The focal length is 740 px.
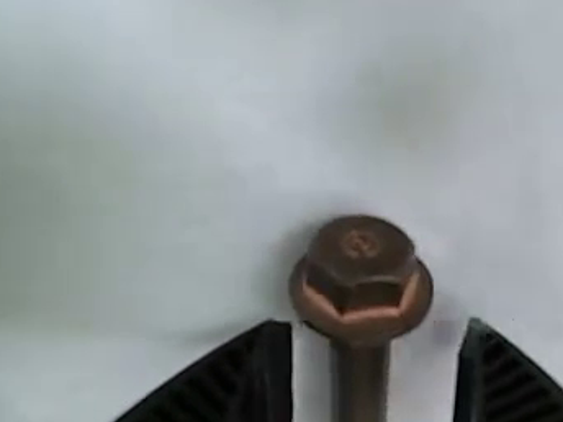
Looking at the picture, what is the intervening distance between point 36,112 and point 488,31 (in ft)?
0.225

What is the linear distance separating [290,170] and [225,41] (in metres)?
0.023

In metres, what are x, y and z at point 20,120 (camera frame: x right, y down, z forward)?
(-0.039, -0.014, 0.116)

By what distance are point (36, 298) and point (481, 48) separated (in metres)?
0.086

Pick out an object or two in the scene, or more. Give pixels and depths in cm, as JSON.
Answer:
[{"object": "bench", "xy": [53, 97], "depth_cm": 11.4}, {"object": "bolt", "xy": [362, 288], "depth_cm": 11.9}]

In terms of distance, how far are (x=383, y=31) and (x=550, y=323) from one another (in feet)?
0.212

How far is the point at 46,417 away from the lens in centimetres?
14.7

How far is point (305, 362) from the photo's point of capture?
140 millimetres

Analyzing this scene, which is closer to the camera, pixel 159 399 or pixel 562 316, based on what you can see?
pixel 159 399

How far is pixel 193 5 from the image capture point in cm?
10.7

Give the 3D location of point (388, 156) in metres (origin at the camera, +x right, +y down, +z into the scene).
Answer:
(0.017, -0.009, 0.118)

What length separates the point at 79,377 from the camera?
0.141 metres

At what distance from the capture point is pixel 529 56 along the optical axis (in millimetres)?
110

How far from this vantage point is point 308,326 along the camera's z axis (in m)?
0.126

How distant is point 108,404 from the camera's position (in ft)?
0.472

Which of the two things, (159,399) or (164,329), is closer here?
(159,399)

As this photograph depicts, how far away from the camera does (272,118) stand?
115 millimetres
